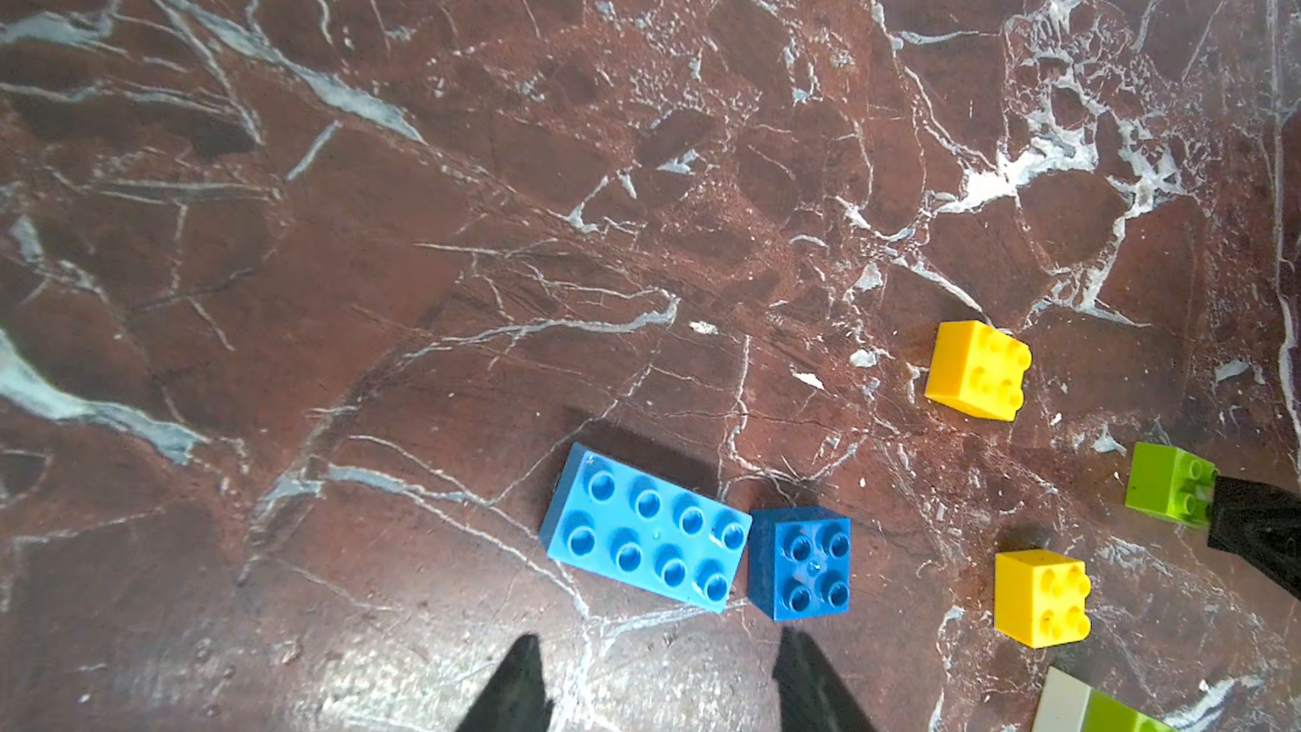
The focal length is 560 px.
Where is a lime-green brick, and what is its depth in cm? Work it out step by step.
Location: (1172, 478)
Opposite edges: (1164, 517), (1178, 449)
Size in pixels = √((1178 − 1164)² + (517 − 449)²) = 69 px
Actual size ≈ 3.2 cm
Depth = focal length × actual size / size in pixels = 560 × 3.2 / 69 = 26.0 cm
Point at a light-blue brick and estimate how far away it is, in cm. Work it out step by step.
Location: (625, 526)
Opposite edges: (554, 497), (737, 566)
Size in pixels = √((737 − 554)² + (566 − 497)²) = 196 px
Actual size ≈ 6.6 cm
Depth = focal length × actual size / size in pixels = 560 × 6.6 / 196 = 18.9 cm
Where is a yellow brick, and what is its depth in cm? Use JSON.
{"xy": [1043, 586], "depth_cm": 23.9}
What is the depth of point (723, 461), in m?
0.210
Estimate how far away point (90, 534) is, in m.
0.146
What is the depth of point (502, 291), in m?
0.184
